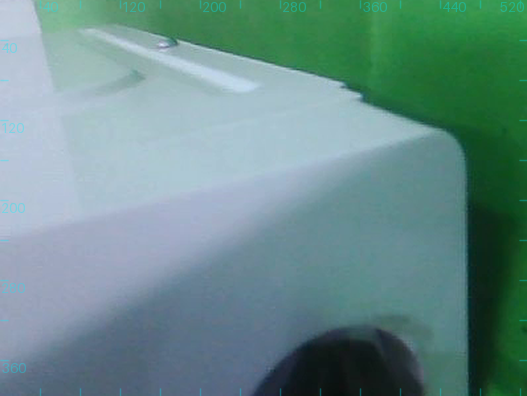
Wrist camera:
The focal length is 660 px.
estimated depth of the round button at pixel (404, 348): 4.4 in.
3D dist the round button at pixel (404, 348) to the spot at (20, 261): 2.4 in.
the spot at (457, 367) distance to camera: 4.6 in.
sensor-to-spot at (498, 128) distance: 4.6 in.
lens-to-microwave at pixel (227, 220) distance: 3.7 in.
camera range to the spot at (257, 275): 3.8 in.
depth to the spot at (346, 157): 4.0 in.
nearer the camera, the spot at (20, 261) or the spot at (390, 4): The spot at (20, 261).
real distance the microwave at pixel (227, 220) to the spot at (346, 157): 0.8 in.
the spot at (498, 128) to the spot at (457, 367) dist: 1.7 in.
